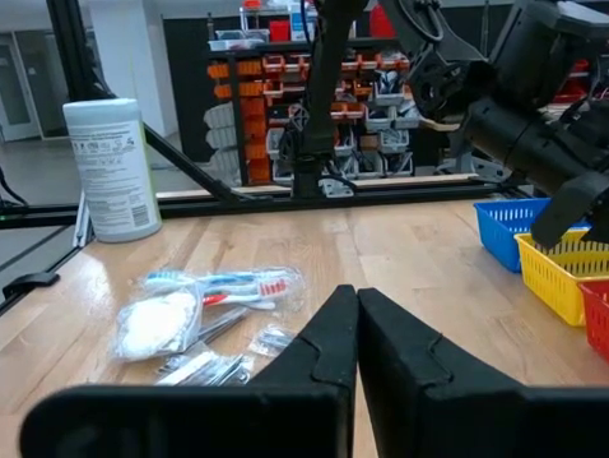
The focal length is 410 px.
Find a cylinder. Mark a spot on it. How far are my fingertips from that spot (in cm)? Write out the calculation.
Where the fingertips would meet: pixel (353, 300), depth ≈ 10.9 cm
Cylinder: pixel (105, 125), depth ≈ 58.2 cm
Ahead = object depth − fingertip depth = 58.2 − 10.9 = 47.3 cm
Right of the fingertips ≈ -30.6 cm
Down from the fingertips ≈ -16.7 cm
Total distance = √(ahead² + right² + down²) = √(47.3² + (-30.6)² + (-16.7)²) = 58.8 cm
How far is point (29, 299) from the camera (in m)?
0.49
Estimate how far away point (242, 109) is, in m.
2.54
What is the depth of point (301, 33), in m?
2.17
